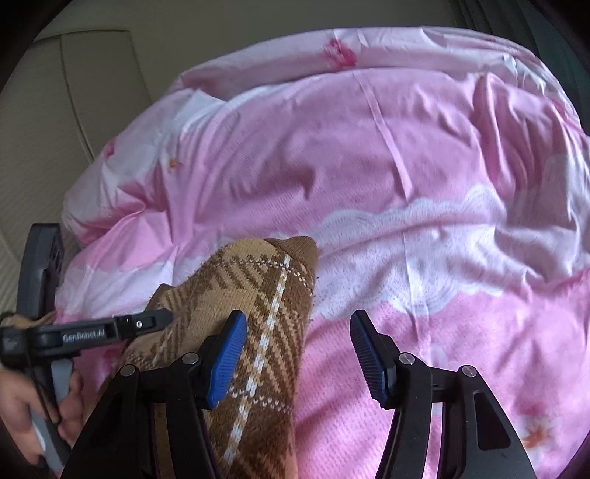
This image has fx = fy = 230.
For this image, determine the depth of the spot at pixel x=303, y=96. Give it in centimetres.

Close to 26.3 cm.

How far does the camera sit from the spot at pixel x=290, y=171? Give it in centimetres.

That's 26.0 cm.

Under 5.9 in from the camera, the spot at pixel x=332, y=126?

No.

